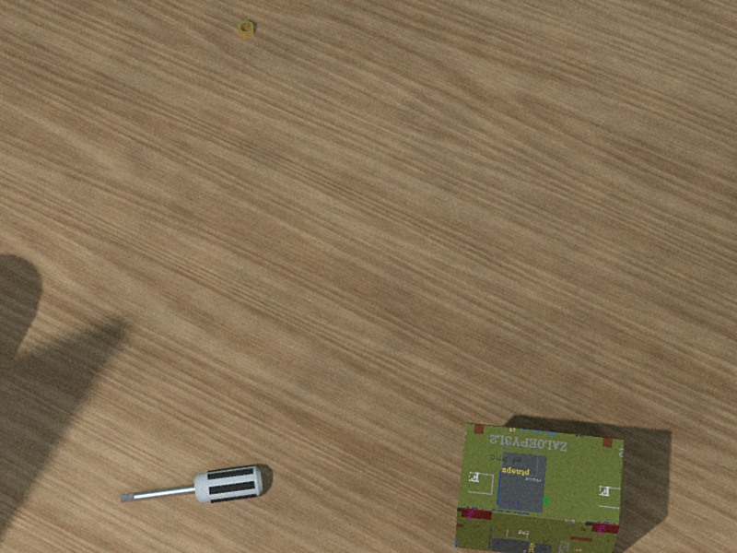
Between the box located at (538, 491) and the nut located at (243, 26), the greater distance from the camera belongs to the nut.
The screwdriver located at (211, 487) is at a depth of 1203 mm.
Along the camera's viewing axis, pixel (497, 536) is 1169 mm out.
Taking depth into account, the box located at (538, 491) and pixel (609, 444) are 60 mm apart.
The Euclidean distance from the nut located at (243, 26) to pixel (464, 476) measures 475 mm.
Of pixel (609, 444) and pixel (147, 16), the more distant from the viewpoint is pixel (147, 16).
